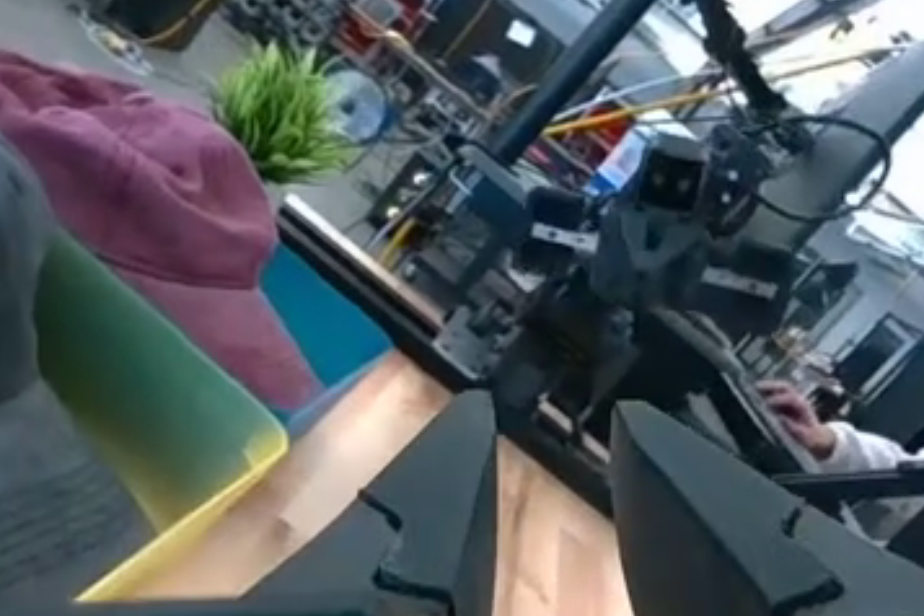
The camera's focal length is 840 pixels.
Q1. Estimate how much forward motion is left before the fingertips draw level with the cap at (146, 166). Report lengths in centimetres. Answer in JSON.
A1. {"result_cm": 26.7}

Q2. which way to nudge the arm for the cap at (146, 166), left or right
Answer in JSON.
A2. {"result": "left"}

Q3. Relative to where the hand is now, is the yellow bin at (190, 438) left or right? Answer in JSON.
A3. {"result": "left"}

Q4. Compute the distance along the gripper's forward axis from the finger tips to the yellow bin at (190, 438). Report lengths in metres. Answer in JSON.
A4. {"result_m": 0.207}

